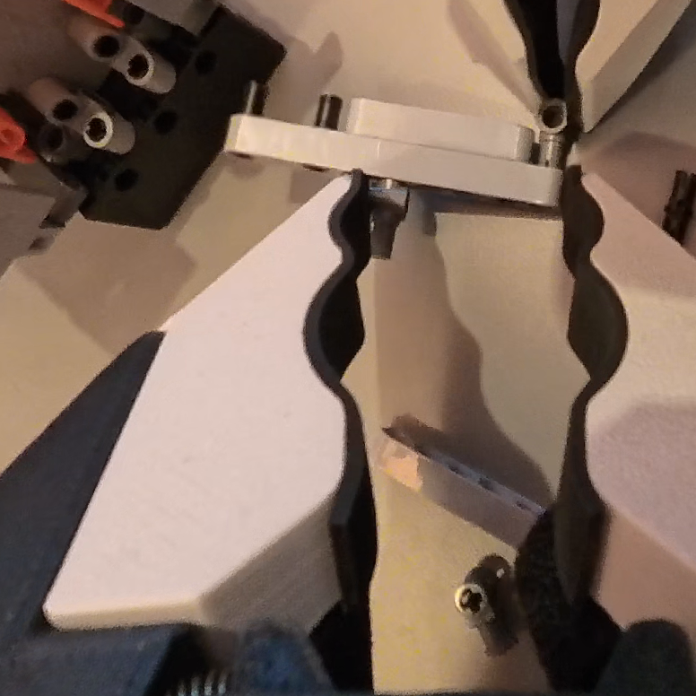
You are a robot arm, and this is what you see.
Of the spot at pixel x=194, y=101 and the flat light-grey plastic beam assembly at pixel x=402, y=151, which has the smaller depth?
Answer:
The flat light-grey plastic beam assembly at pixel x=402, y=151.
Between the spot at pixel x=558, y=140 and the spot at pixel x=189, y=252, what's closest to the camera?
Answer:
The spot at pixel x=558, y=140.
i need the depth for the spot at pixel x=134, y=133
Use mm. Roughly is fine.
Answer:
162 mm.
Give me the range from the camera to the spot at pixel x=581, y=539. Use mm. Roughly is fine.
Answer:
72 mm.
